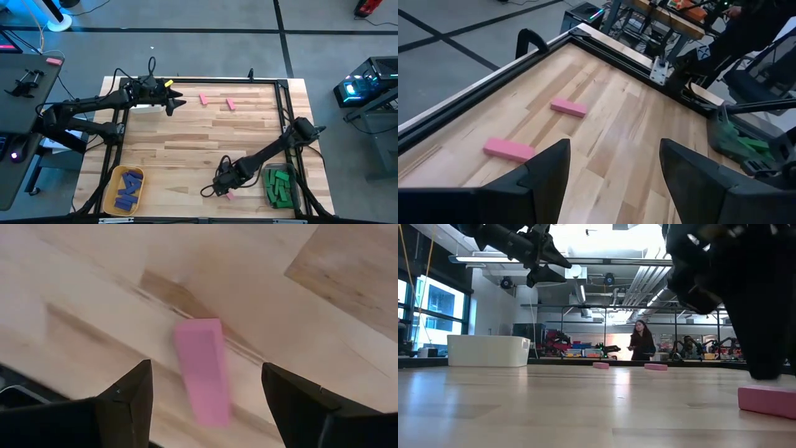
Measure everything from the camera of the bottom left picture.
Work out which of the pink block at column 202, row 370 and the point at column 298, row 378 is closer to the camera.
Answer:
Between the pink block at column 202, row 370 and the point at column 298, row 378, the one closer to the camera is the point at column 298, row 378.
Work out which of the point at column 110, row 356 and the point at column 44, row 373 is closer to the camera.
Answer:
Between the point at column 110, row 356 and the point at column 44, row 373, the one closer to the camera is the point at column 110, row 356.
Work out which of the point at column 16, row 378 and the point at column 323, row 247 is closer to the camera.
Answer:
Between the point at column 16, row 378 and the point at column 323, row 247, the one closer to the camera is the point at column 323, row 247.
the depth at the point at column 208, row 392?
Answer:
From the look of it, the point at column 208, row 392 is 12.4 centimetres from the camera.
